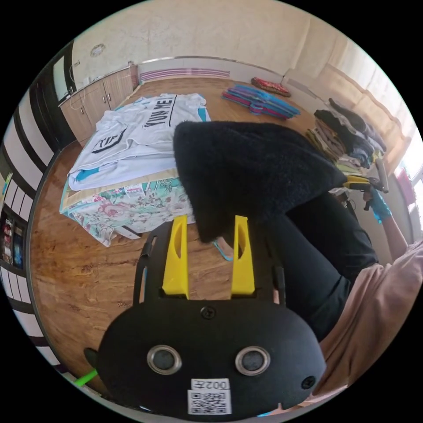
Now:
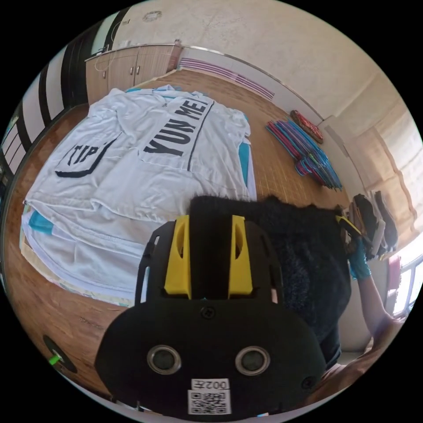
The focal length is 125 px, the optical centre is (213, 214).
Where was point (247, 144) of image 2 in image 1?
[203, 108]
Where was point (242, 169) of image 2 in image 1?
[201, 118]
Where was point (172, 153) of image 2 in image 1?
[159, 123]
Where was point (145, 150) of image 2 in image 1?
[144, 126]
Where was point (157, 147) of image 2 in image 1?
[151, 124]
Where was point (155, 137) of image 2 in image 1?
[148, 121]
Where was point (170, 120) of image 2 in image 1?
[152, 113]
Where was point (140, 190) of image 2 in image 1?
[148, 137]
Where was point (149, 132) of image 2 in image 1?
[143, 120]
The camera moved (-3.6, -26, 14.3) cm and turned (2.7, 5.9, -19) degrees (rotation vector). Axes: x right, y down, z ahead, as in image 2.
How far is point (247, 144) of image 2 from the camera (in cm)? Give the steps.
Same point in image 1: (203, 108)
Lens distortion: too large to triangulate
Depth ~ 35.3 cm
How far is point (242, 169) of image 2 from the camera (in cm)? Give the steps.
Same point in image 1: (201, 118)
Lens distortion: too large to triangulate
Depth ~ 29.6 cm
